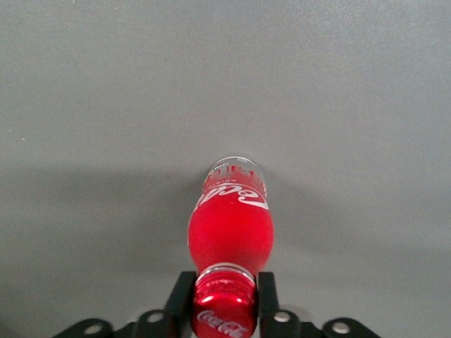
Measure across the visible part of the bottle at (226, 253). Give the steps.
Actual size ≈ 3.9 cm
Opposite edges: (190, 253), (269, 253)
Size in pixels = 269 - 190 = 79 px
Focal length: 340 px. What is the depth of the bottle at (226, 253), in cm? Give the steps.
Distance = focal length × actual size / size in pixels = 340 × 3.9 / 79 = 16.8 cm
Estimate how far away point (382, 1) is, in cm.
26.4
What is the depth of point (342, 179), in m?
0.301
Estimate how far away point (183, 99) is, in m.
0.284
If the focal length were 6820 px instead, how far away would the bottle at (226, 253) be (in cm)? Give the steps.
Distance = focal length × actual size / size in pixels = 6820 × 3.9 / 79 = 336.7 cm
